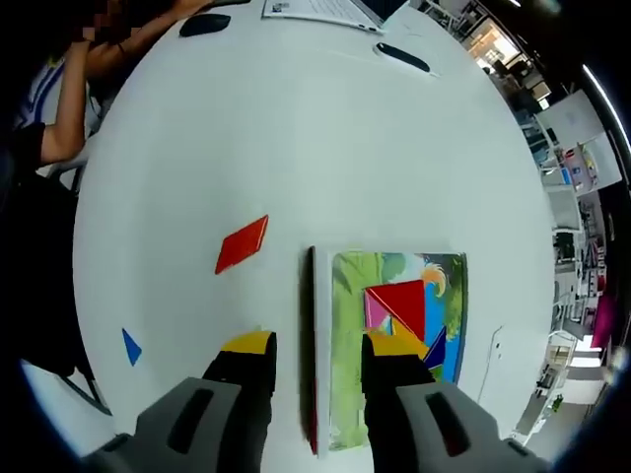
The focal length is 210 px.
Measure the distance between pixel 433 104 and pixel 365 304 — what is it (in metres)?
0.34

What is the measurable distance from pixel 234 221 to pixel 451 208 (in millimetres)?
248

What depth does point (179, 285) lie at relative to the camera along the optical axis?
0.14 metres

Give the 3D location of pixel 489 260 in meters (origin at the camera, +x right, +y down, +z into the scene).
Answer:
(0.260, 0.035, 0.236)

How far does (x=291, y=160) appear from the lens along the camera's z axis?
18.2 cm

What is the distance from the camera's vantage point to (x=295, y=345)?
0.518 ft

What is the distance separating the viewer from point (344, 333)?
0.480 ft

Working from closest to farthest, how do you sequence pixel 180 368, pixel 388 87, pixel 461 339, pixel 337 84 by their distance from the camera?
pixel 180 368, pixel 461 339, pixel 337 84, pixel 388 87

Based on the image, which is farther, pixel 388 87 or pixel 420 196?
pixel 388 87

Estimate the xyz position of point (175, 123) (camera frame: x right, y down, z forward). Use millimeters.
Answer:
(-153, -123, 159)

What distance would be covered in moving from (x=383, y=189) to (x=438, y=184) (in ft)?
0.29

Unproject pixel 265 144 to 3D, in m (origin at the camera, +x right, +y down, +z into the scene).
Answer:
(-0.050, -0.089, 0.179)

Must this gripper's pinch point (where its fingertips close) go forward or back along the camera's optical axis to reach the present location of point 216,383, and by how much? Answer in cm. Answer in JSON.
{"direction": "back", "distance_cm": 6.9}

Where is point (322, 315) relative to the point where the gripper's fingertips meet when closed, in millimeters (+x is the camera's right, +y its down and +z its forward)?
(-8, 1, 16)

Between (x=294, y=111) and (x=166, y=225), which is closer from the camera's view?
(x=166, y=225)

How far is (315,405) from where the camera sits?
0.13 metres

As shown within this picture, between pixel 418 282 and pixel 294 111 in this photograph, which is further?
pixel 294 111

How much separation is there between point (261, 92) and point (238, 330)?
9.61 inches

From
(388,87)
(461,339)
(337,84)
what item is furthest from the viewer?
(388,87)

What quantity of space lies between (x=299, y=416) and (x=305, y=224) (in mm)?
187

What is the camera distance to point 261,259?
0.16 metres

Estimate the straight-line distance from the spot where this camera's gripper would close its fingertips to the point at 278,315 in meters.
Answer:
0.05

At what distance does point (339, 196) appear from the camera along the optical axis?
0.19 m

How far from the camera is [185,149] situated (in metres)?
0.16

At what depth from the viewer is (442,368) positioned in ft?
0.53

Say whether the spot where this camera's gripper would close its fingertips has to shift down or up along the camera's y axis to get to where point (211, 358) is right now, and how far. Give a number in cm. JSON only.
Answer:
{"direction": "down", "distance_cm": 4.8}

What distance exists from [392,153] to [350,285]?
15.8 cm
